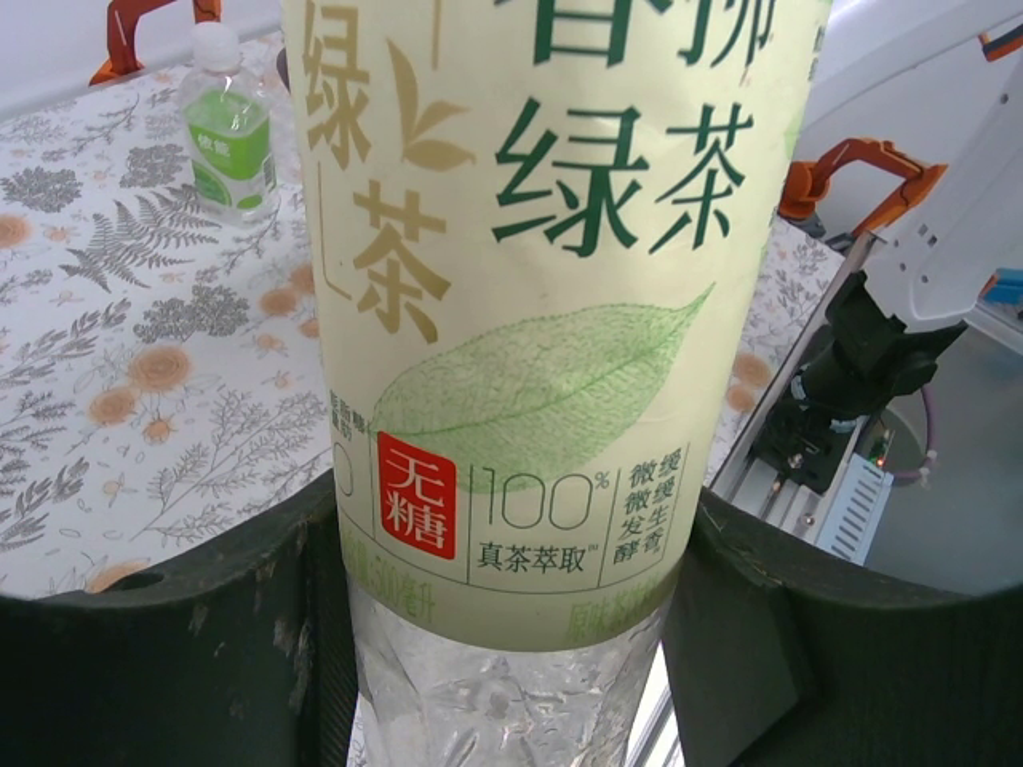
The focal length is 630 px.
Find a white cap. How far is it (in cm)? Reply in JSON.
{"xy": [214, 40], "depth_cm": 45.0}
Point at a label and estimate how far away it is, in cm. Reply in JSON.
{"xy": [235, 176], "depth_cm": 51.7}
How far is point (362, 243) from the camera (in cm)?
6.6
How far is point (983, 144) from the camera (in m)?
0.361
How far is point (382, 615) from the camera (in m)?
0.095
